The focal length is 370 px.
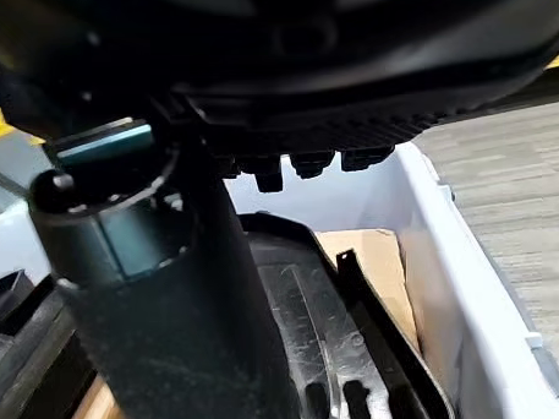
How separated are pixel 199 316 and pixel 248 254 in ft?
0.059

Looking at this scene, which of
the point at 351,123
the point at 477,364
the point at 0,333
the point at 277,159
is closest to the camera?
the point at 351,123

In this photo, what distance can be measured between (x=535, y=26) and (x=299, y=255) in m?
0.264

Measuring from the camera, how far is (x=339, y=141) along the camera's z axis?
0.076m

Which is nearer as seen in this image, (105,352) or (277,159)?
(105,352)

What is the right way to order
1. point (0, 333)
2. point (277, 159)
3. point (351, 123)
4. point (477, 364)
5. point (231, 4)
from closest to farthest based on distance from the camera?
point (231, 4) < point (351, 123) < point (277, 159) < point (477, 364) < point (0, 333)

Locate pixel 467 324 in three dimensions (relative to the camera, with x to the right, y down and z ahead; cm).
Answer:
(7.0, 4.3, 13.6)

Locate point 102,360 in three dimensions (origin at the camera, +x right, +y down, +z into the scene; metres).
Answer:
(-0.030, 0.026, 0.059)

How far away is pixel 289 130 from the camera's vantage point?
68mm

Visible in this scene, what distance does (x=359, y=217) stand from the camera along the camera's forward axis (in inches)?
14.16

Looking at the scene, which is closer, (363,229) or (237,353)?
(237,353)

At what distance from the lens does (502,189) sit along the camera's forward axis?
1.016 meters

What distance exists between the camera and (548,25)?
0.175ft

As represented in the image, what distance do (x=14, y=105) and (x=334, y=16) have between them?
0.166 feet

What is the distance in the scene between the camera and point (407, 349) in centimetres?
18.7

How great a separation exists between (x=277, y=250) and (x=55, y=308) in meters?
0.186

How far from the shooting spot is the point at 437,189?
23.2 cm

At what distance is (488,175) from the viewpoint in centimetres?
109.1

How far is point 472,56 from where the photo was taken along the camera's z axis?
55 mm

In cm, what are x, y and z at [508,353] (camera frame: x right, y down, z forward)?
(7.4, 4.7, 11.8)

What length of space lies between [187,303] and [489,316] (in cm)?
12.2

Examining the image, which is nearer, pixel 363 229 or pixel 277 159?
pixel 277 159
